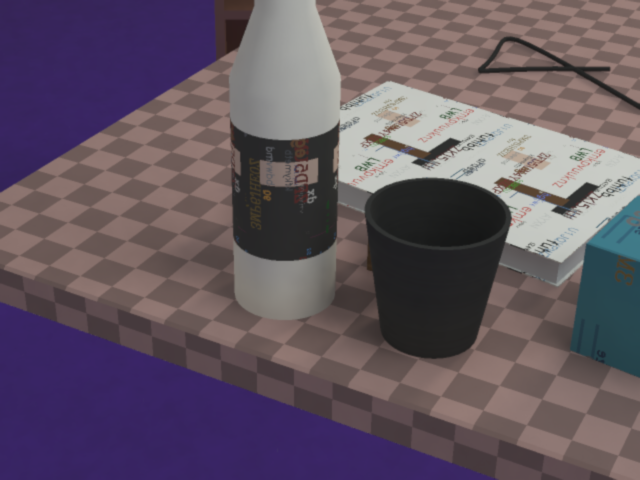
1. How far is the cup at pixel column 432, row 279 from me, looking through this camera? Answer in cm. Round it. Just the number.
61
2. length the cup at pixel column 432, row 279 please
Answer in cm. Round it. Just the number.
10
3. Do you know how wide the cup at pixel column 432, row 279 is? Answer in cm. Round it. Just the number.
7
